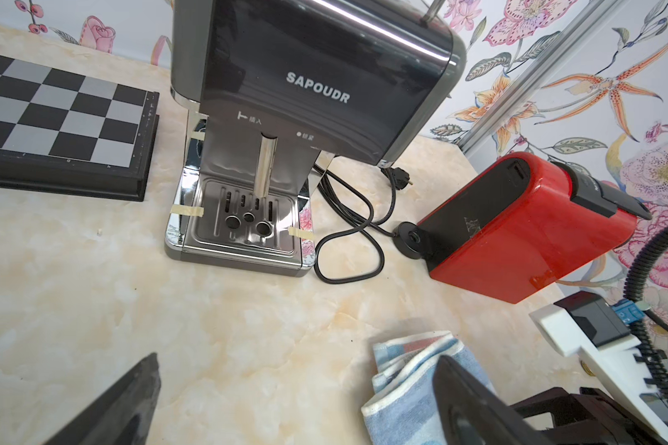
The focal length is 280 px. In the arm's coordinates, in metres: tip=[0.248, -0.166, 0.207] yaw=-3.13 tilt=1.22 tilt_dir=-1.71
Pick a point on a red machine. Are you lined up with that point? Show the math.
Red machine: at (532, 220)
Spot straight below the gripper: (209, 434)
Offset right in the picture ≈ 0.333 m
Offset up in the picture ≈ 0.201 m
Picture right, in the arm's axes = (cos(yaw), sin(yaw)) = (cos(-3.13), sin(-3.13)) = (-1.000, -0.012)
Picture up, in the arm's axes = (-sin(yaw), cos(yaw)) = (0.012, -1.000)
Move = offset right × picture right + offset up × picture up = 0.333 × (-1.000, -0.012) + 0.201 × (0.012, -1.000) = (-0.331, -0.205) m
New position = tip + move = (0.248, -0.166) + (-0.331, -0.205) = (-0.083, -0.371) m
Distance to move = √((-0.331)² + (-0.205)²) = 0.389 m
Lined up (within 0.02 m)? 0.389 ≥ 0.02, so no
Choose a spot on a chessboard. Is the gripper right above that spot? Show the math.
Chessboard: at (7, 121)
Spot straight below the gripper: (209, 434)
Offset right in the picture ≈ -0.257 m
Offset up in the picture ≈ 0.232 m
Picture right, in the arm's axes = (cos(yaw), sin(yaw)) = (cos(-3.13), sin(-3.13)) = (-1.000, -0.012)
Picture up, in the arm's axes = (-sin(yaw), cos(yaw)) = (0.012, -1.000)
Move = offset right × picture right + offset up × picture up = -0.257 × (-1.000, -0.012) + 0.232 × (0.012, -1.000) = (0.260, -0.229) m
New position = tip + move = (0.248, -0.166) + (0.260, -0.229) = (0.508, -0.395) m
Distance to move = √(0.260² + (-0.229)²) = 0.346 m
Lined up (within 0.02 m)? 0.346 ≥ 0.02, so no
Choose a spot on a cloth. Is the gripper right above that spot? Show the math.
Cloth: at (400, 414)
Spot straight below the gripper: (209, 434)
Offset right in the picture ≈ 0.164 m
Offset up in the picture ≈ 0.016 m
Picture right, in the arm's axes = (cos(yaw), sin(yaw)) = (cos(-3.13), sin(-3.13)) = (-1.000, -0.012)
Picture up, in the arm's axes = (-sin(yaw), cos(yaw)) = (0.012, -1.000)
Move = offset right × picture right + offset up × picture up = 0.164 × (-1.000, -0.012) + 0.016 × (0.012, -1.000) = (-0.164, -0.018) m
New position = tip + move = (0.248, -0.166) + (-0.164, -0.018) = (0.084, -0.184) m
Distance to move = √((-0.164)² + (-0.018)²) = 0.165 m
Lined up (within 0.02 m)? 0.165 ≥ 0.02, so no
